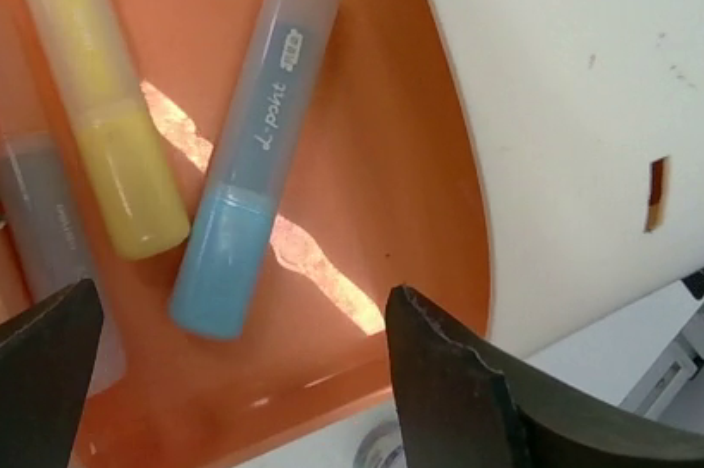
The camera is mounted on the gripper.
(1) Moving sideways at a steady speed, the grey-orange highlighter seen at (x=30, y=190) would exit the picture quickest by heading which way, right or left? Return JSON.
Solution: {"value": "left"}
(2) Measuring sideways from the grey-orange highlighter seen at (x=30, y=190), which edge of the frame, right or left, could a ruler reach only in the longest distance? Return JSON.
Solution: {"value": "right"}
